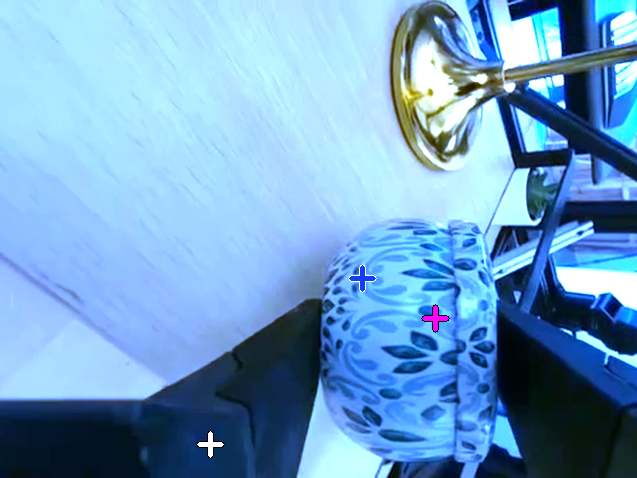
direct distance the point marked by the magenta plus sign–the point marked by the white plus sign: 49 mm
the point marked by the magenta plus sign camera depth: 82 mm
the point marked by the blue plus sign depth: 92 mm
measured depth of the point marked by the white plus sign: 48 mm
